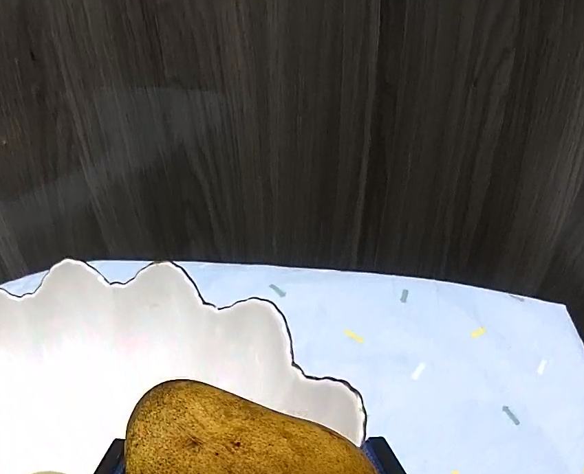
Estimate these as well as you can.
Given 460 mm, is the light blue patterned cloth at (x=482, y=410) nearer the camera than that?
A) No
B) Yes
B)
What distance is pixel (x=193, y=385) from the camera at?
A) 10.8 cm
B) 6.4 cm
A)
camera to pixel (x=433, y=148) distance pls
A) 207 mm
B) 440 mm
B)
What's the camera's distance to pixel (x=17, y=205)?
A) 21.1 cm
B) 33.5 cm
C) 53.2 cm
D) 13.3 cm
B)
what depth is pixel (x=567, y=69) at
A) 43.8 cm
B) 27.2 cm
B)
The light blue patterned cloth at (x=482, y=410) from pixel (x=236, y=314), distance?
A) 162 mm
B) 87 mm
A)
